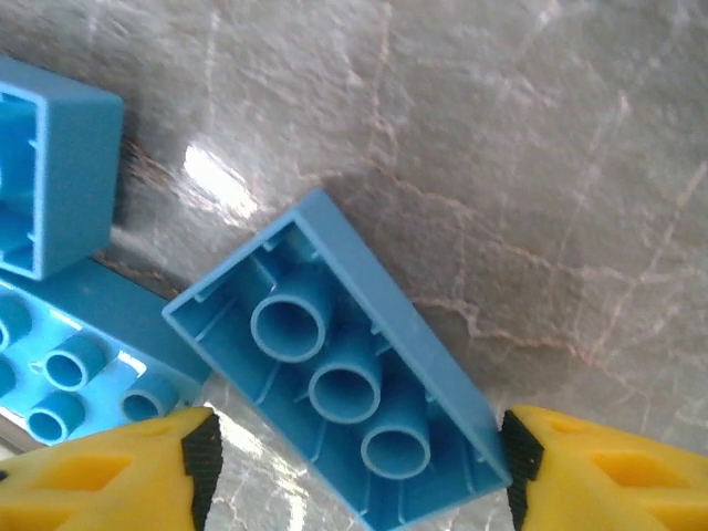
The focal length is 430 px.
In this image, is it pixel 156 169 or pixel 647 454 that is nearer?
pixel 647 454

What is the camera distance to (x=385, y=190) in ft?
0.284

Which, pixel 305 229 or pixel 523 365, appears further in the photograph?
pixel 523 365

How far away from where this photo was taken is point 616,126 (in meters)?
0.077

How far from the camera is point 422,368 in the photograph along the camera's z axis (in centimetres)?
7.1

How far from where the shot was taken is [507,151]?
0.081 metres

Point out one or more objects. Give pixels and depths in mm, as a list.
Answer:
- upturned light blue lego (354, 387): 82 mm

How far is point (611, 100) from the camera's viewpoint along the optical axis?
0.250 ft

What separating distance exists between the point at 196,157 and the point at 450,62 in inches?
2.09

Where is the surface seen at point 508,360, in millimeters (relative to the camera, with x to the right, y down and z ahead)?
(34, 22, 97)

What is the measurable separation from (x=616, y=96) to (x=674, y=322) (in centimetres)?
4.8

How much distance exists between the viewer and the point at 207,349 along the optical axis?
74 mm

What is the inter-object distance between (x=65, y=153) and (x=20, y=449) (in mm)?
111

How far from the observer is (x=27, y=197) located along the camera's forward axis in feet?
0.256

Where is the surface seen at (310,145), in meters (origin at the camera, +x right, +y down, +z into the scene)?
(-0.009, -0.023, 0.085)

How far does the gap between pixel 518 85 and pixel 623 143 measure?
0.022 metres

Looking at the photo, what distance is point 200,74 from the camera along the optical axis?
0.083m

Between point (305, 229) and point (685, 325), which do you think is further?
point (685, 325)
